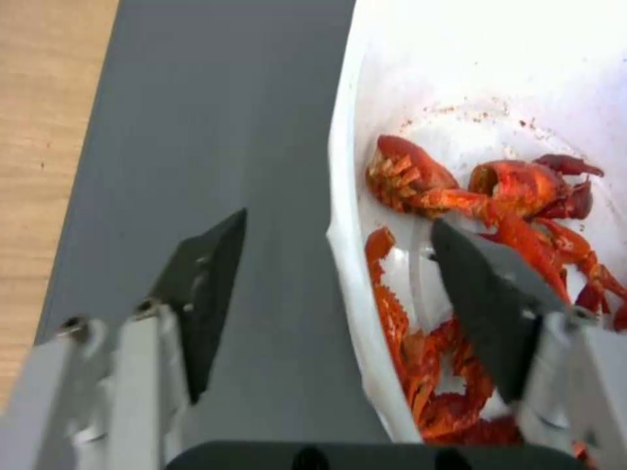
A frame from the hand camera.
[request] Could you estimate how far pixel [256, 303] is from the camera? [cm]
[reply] 17.3 cm
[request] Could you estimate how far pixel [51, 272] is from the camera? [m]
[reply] 0.166 m
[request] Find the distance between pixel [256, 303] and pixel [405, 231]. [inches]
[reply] 3.5 in
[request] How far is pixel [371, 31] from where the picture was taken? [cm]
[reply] 12.6 cm
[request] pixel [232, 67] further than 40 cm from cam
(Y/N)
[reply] N
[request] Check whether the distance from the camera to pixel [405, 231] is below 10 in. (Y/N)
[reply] Y
